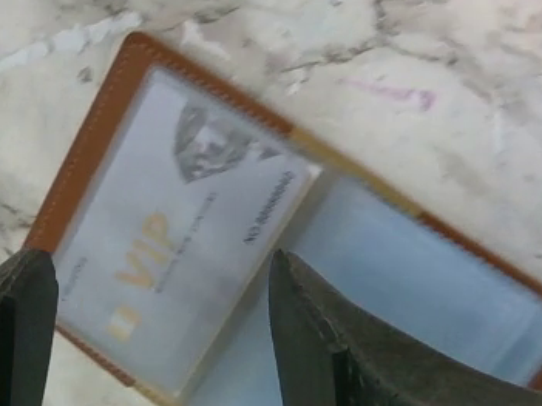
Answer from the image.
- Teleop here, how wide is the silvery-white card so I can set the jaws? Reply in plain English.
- I'd say 58 mm.
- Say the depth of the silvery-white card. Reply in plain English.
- The camera is 202 mm from the silvery-white card.
